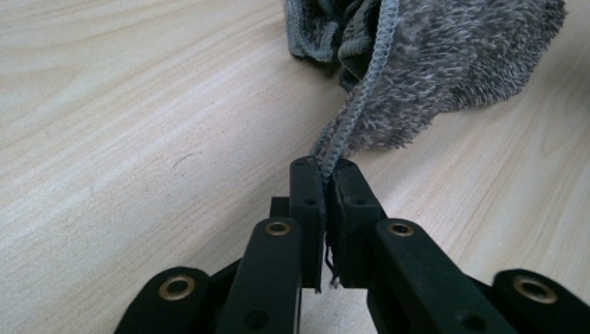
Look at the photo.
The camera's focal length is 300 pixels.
Prompt: I want to know how far the spot at pixel (60, 80) is from the camera. Roughly is fine.
Response: 121 millimeters.

Prompt: Ranking the spot at pixel (308, 255) and the spot at pixel (93, 16) by distance from the camera, which comes out farther?
Response: The spot at pixel (93, 16).

Prompt: How far does the spot at pixel (137, 156) lie from the point of view of this shot? Roughly is fine.
Response: 115 millimeters.

Prompt: Could you figure out which of the spot at pixel (344, 273) and the spot at pixel (137, 226) is farther away?
Response: The spot at pixel (137, 226).

Prompt: Estimate how far from the lens the spot at pixel (105, 252) is. Roughly is fine.
Response: 98 millimeters.

